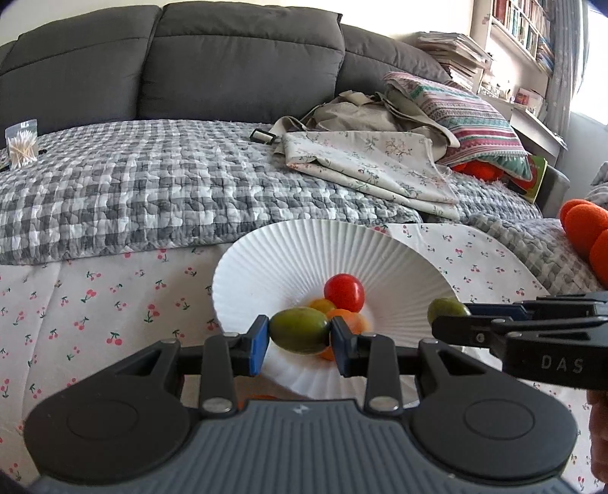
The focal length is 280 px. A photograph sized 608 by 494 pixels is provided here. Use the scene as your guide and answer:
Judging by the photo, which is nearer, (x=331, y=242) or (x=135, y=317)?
(x=135, y=317)

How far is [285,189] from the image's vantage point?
35.3 cm

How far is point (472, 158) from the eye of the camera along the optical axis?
0.555 meters

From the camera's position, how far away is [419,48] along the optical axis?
3.169 feet

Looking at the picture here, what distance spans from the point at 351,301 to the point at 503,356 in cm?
14.3

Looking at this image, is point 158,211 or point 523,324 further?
point 158,211

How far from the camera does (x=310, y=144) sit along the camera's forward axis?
48.8 centimetres

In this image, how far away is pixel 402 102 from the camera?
62.9cm

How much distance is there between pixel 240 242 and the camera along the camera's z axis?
0.257 metres

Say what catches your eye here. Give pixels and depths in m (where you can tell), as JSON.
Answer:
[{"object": "white ribbed bowl", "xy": [266, 258], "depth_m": 0.264}, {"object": "red tomato", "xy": [344, 293], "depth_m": 0.234}, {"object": "green oval fruit", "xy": [299, 330], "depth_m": 0.137}, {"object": "orange fruit", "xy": [352, 321]}, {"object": "grey checked quilt", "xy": [152, 182], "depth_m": 0.292}, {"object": "dark grey sofa", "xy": [228, 61], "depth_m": 0.622}]

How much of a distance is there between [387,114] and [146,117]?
2.100ft

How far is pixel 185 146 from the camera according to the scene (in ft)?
1.310

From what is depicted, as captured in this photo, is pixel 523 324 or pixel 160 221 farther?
pixel 160 221

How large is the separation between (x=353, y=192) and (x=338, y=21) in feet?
2.633

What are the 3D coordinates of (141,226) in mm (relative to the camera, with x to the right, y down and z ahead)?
(-170, -31, 269)

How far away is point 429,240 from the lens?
37.1 centimetres

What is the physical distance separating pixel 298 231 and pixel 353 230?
6.3cm

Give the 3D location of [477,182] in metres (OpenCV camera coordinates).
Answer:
(0.425, -0.174, 0.568)
